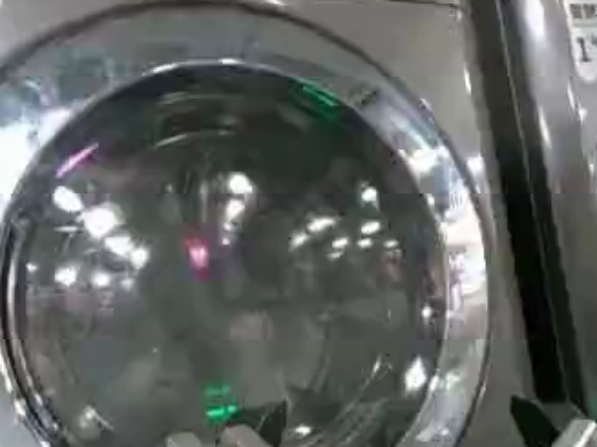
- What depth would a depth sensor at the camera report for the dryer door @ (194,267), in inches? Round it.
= 24
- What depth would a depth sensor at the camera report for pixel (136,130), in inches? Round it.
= 24
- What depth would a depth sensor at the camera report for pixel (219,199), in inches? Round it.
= 25
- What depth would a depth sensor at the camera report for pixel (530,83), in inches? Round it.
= 29
